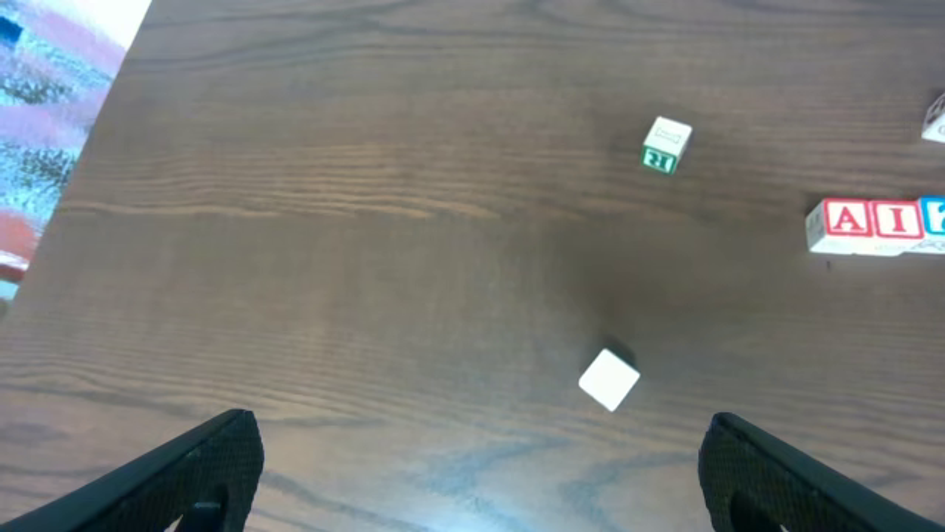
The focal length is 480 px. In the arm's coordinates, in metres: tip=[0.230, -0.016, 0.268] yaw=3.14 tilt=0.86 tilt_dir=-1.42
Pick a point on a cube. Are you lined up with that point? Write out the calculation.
Cube: at (668, 139)
Spot straight below the gripper: (539, 455)
Gap right in the picture ≈ 0.115 m
Gap up in the picture ≈ 0.237 m
Picture right, in the arm's axes = (cos(yaw), sin(yaw)) = (cos(3.14), sin(3.14)) = (-1.000, 0.002)
Picture up, in the arm's axes = (-sin(yaw), cos(yaw)) = (-0.002, -1.000)
Move = gap right × picture right + gap up × picture up = 0.115 × (-1.000, 0.002) + 0.237 × (-0.002, -1.000) = (-0.115, -0.237) m
New position = tip + move = (0.230, -0.016) + (-0.115, -0.237) = (0.115, -0.253) m
Distance to move = √((-0.115)² + (-0.237)²) = 0.263 m
Lined up (within 0.02 m)? 0.263 ≥ 0.02, so no
